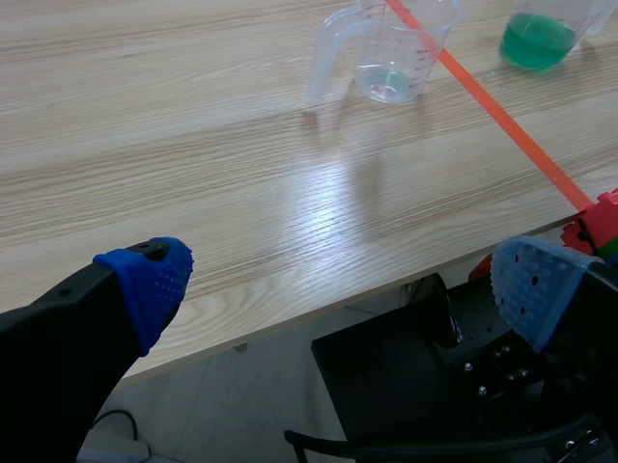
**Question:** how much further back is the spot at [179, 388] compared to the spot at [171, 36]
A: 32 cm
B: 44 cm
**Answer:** B

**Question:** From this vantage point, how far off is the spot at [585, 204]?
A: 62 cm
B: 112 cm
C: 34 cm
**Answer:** C

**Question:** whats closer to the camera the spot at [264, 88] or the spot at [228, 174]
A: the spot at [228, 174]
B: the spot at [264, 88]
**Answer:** A

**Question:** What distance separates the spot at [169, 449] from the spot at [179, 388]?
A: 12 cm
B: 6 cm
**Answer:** A

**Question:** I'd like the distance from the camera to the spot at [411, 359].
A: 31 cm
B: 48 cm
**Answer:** B

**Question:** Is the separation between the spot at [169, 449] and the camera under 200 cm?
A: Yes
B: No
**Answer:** A

